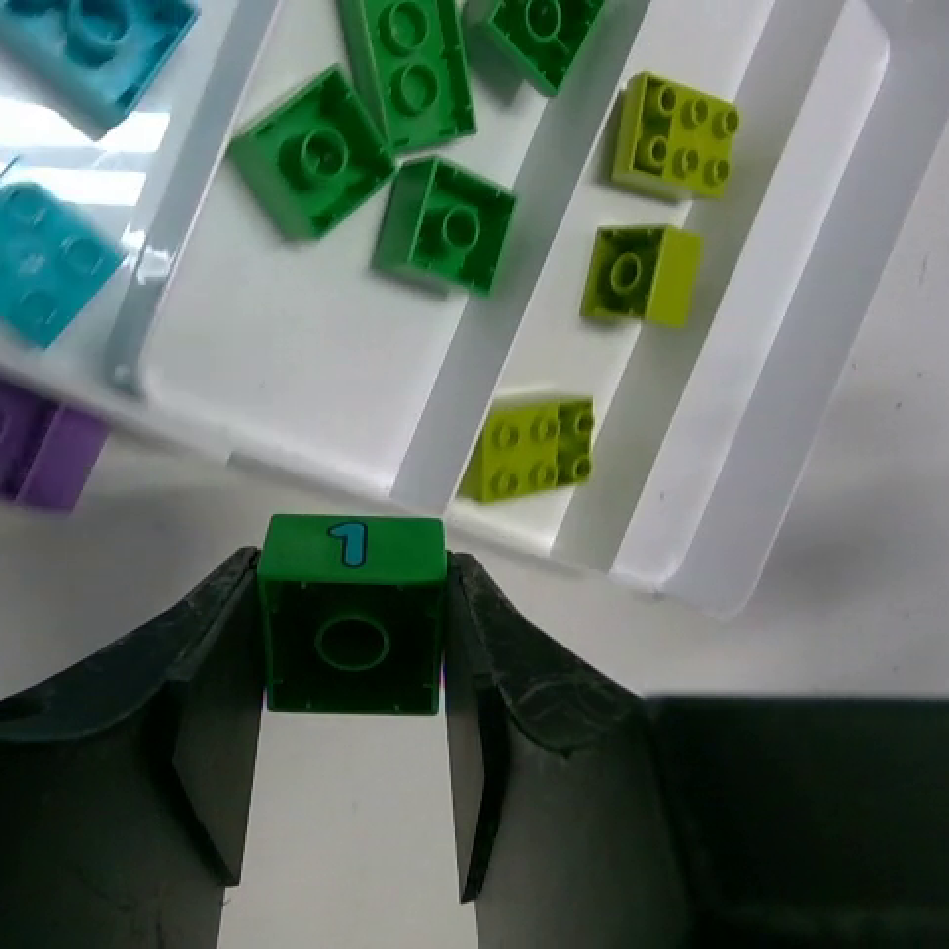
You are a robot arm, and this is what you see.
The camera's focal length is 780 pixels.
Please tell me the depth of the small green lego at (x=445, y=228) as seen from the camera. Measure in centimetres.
Roughly 23cm.
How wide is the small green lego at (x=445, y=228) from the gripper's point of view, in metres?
Approximately 0.04m.
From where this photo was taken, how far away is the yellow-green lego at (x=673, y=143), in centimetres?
The yellow-green lego at (x=673, y=143) sits about 26cm away.
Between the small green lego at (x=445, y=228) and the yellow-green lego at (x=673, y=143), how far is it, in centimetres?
About 9cm, straight-line.
